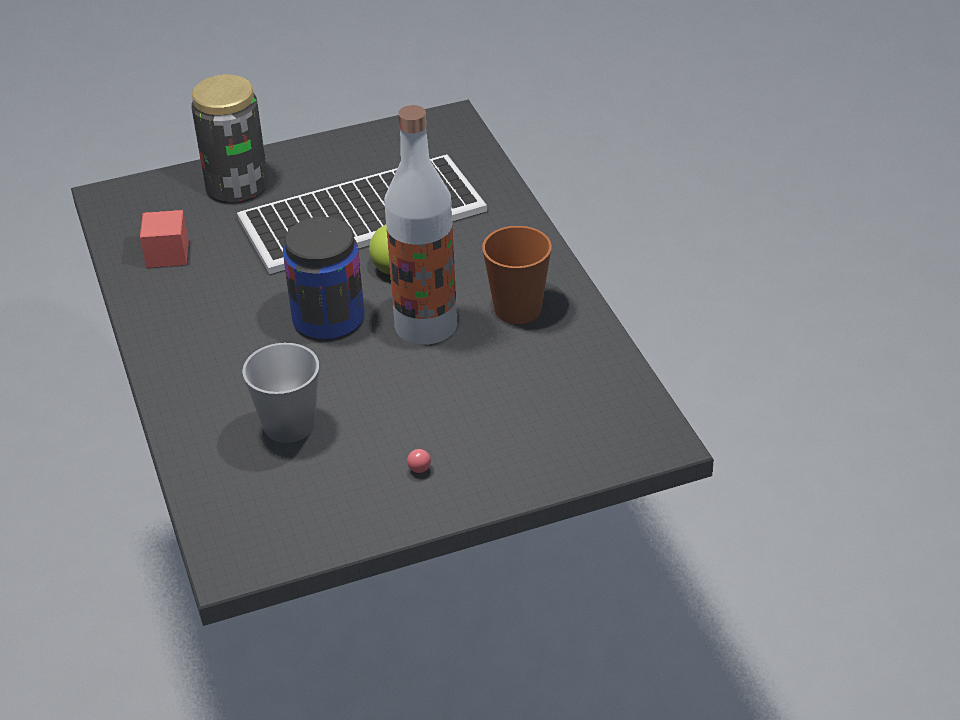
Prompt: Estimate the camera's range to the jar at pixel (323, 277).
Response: 186 cm

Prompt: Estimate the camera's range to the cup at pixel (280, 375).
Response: 181 cm

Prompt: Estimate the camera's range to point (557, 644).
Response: 257 cm

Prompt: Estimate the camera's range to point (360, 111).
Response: 376 cm

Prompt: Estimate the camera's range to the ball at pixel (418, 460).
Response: 174 cm

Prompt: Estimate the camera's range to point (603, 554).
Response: 271 cm

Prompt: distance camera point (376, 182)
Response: 214 cm

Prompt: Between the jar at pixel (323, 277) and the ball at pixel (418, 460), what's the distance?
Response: 26 cm

